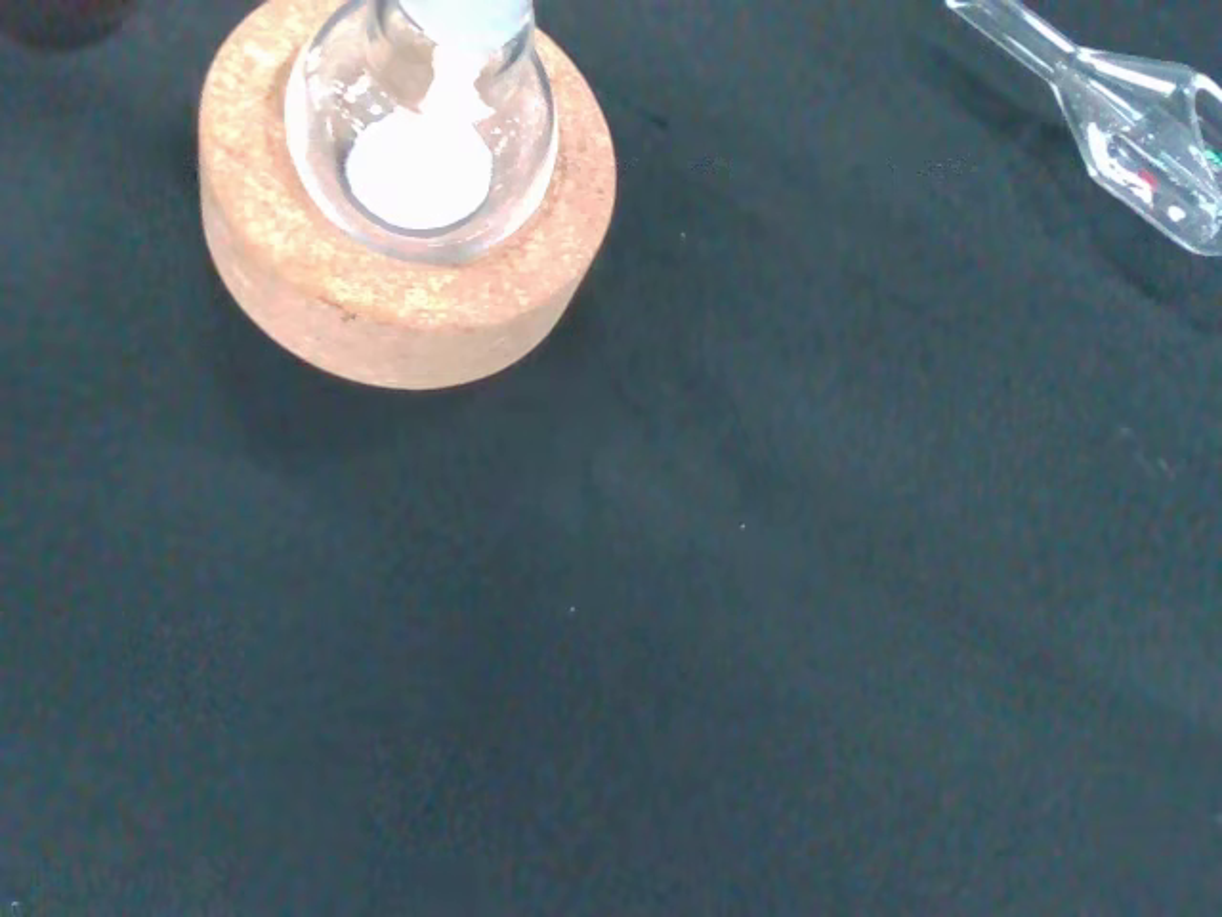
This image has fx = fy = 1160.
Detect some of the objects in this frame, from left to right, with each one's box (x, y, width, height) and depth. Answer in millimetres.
- round cork stand: [199, 0, 418, 390]; 209 mm
- clear glass flask: [284, 0, 274, 264]; 203 mm
- clear plastic spoon: [947, 0, 275, 256]; 313 mm

